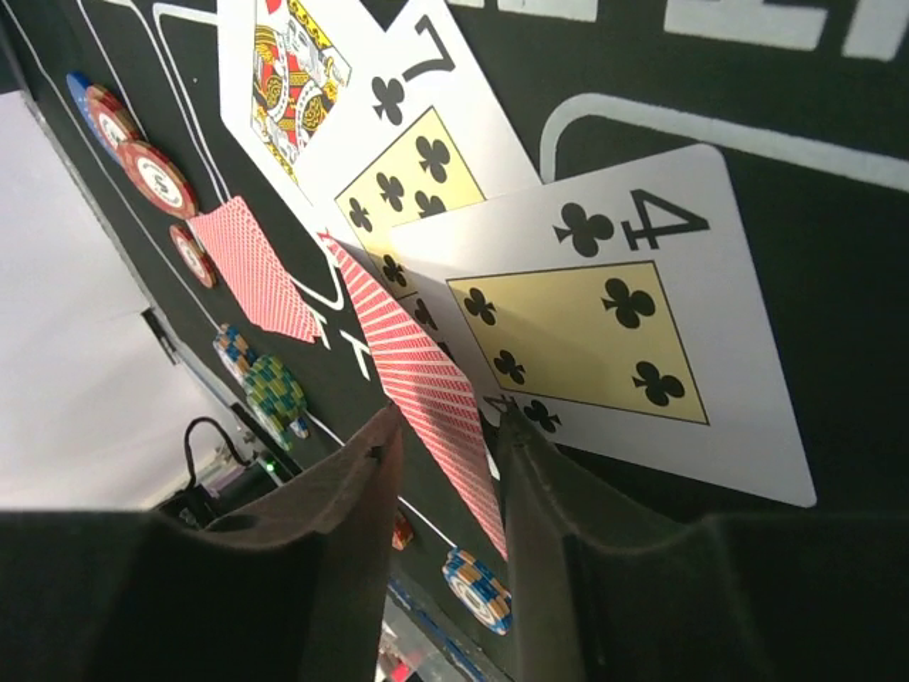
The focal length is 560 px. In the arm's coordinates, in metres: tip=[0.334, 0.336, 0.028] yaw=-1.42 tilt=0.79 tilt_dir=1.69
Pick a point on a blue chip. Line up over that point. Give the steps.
Blue chip: at (77, 84)
Where the gripper would land: (460, 411)
Gap right in the picture ~ -0.280 m
Gap up in the picture ~ 0.003 m
Picture right, in the arm's axes = (cos(yaw), sin(yaw)) = (cos(-1.42), sin(-1.42)) = (0.150, -0.989)
Picture up, in the arm's axes = (-sin(yaw), cos(yaw)) = (0.989, 0.150)
Move = gap right * picture right + gap up * picture up = -0.280 * (0.150, -0.989) + 0.003 * (0.989, 0.150) = (-0.039, 0.277) m
Target = tip + move = (0.334, 0.336) + (-0.039, 0.277) = (0.295, 0.613) m
Distance to move = sqrt((-0.039)**2 + 0.277**2) = 0.280 m
Lined up to begin with (within 0.02 m)? 0.280 >= 0.02, so no
